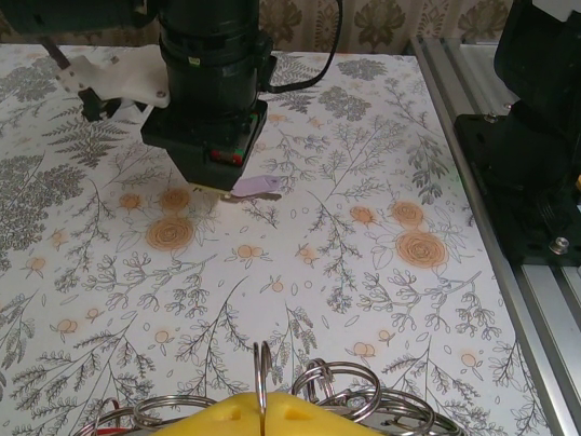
Question: Quick one: lateral offset from the jaws to the small lilac key at [252, 187], in mm?
Answer: 5 millimeters to the left.

Question: What is the remaining forward travel for the fingers to reach the small lilac key at [252, 187]?
[A] 303 millimeters [B] 180 millimeters
Answer: A

